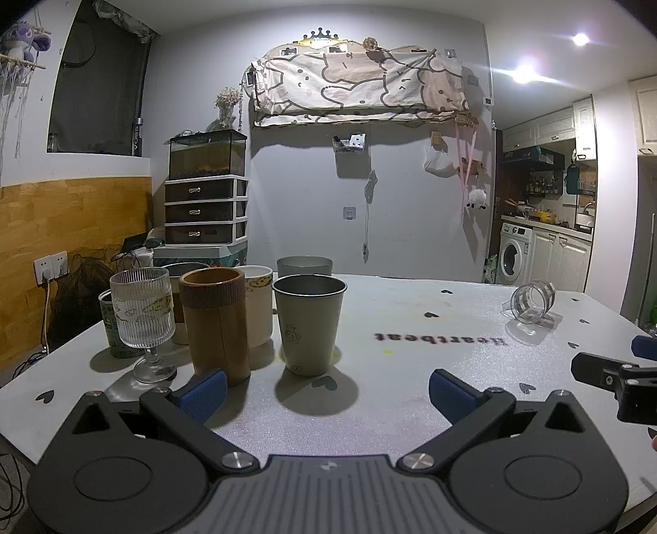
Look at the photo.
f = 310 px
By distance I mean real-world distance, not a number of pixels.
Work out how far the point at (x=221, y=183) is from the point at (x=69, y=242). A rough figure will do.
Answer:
Approximately 25 in.
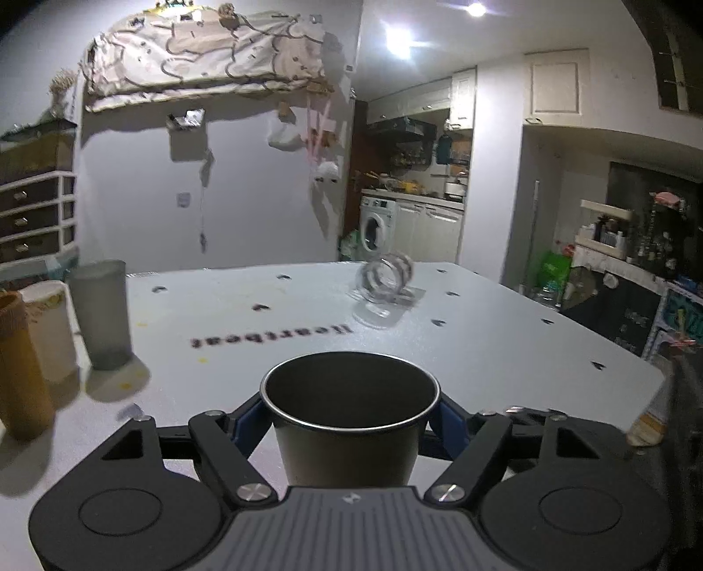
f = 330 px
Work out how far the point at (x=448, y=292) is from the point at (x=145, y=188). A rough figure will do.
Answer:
Approximately 43 in.
